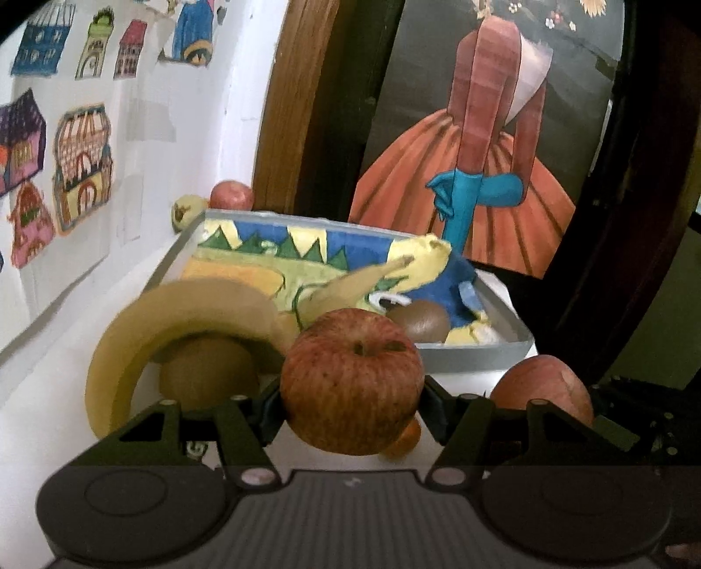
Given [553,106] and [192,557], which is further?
[553,106]

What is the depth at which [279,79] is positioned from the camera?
409 millimetres

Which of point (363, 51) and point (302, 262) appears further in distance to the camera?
point (363, 51)

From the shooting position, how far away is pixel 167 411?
85 mm

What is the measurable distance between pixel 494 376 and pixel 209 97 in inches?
20.16

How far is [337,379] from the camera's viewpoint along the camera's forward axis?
4.41 inches

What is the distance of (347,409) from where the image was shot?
0.359 ft

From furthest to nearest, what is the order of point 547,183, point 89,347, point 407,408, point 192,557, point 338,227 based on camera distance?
point 547,183 > point 338,227 > point 89,347 > point 407,408 > point 192,557

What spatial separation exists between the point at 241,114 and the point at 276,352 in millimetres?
435

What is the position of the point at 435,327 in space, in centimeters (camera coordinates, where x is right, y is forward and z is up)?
(6.5, 25.2, -1.9)

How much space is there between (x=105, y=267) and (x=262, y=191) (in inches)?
12.19

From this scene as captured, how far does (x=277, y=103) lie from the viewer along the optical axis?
430 mm

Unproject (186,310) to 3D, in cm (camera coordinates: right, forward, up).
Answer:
(-10.2, 18.0, -0.4)

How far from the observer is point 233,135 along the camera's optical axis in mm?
460

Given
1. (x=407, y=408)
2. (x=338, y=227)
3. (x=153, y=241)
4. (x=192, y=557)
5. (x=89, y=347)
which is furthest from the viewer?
(x=338, y=227)

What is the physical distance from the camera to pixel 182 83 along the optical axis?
0.941 ft

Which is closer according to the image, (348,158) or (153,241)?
(153,241)

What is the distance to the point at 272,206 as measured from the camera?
0.526 metres

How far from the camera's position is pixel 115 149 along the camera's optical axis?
22.1 cm

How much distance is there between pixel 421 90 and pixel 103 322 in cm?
71.0

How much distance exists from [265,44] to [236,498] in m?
0.566

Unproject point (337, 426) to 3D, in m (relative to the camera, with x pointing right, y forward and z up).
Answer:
(-0.005, 0.111, -0.044)

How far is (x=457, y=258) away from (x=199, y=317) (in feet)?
1.153
